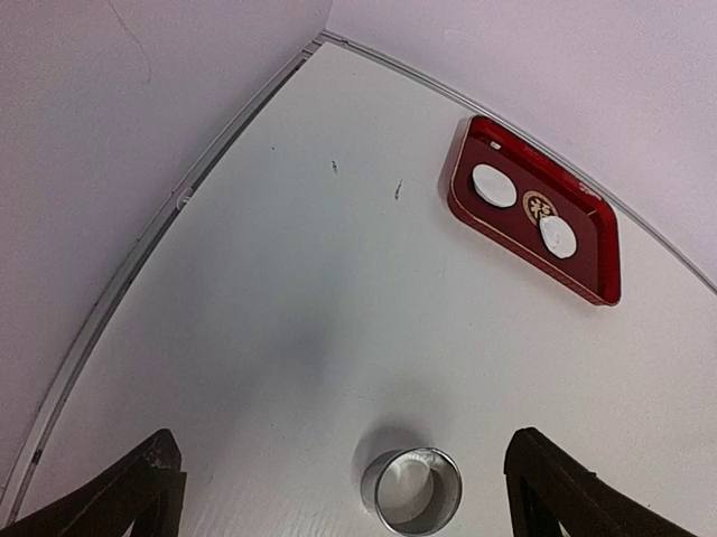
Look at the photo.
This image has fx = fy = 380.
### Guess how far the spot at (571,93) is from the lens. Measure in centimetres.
40.6 cm

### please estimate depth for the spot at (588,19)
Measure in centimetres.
31.8 cm

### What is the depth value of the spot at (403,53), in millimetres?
451 mm

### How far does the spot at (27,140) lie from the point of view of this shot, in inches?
4.8 in

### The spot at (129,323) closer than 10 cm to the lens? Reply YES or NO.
NO

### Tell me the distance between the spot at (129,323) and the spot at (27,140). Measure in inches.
5.9 in

